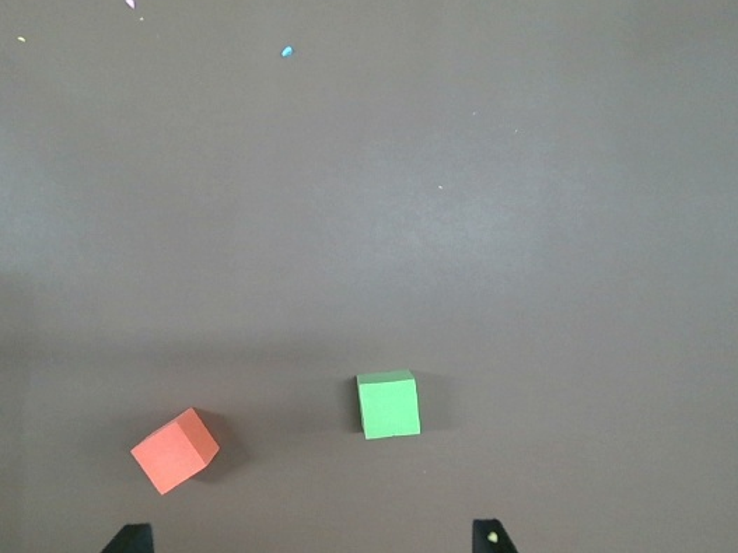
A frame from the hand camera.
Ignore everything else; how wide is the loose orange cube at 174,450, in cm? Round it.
8 cm
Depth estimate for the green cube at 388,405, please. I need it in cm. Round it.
56 cm
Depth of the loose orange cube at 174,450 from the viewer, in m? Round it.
0.58 m
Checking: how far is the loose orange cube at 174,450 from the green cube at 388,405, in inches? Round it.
9 in
